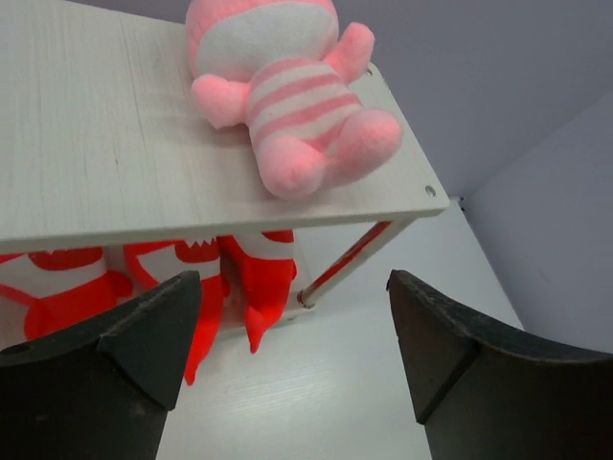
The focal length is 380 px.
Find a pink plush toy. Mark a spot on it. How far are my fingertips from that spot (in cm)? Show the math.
Where the fingertips would meet: pixel (294, 276), depth: about 14.9 cm
Pink plush toy: pixel (273, 69), depth: about 24.7 cm
Forward = object depth - fingertip depth = 24.7 - 14.9 = 9.8 cm
Right of the fingertips: about -1.8 cm
Down from the fingertips: about -12.6 cm
Straight-line distance = sqrt(forward^2 + right^2 + down^2) = sqrt(9.8^2 + (-1.8)^2 + (-12.6)^2) = 16.1 cm
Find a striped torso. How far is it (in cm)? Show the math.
Position in the image: (301, 100)
Edges: (248, 104), (360, 107)
Apparent span = sqrt((360 - 248)^2 + (107 - 104)^2) = 112 px
Physical span: about 7.5 cm
Depth = focal length * physical span / apparent span = 380 * 7.5 / 112 = 25.4 cm
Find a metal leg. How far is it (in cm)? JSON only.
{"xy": [384, 232], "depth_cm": 39.8}
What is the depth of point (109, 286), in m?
0.42
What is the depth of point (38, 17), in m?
0.26
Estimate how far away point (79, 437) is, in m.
0.07
